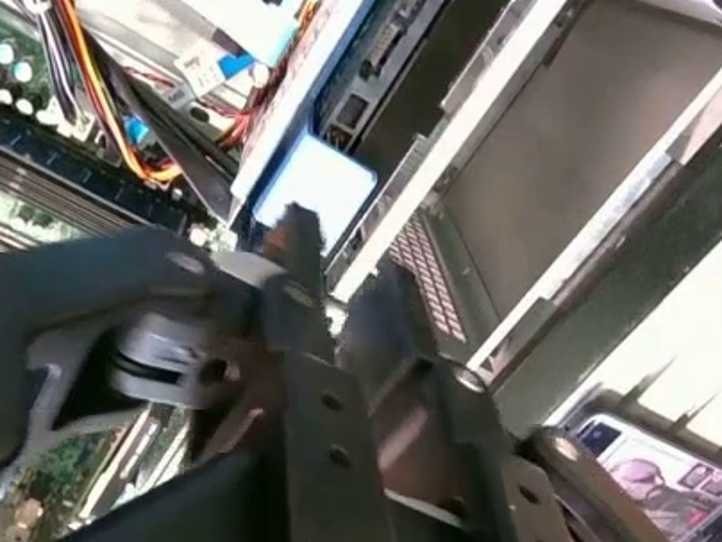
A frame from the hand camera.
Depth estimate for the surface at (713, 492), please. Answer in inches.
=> 17.7
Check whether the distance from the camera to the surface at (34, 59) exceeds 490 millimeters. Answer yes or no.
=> no
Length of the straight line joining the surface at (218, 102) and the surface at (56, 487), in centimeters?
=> 25.7
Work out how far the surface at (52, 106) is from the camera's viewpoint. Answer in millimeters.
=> 282
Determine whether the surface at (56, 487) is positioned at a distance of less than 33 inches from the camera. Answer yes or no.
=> yes
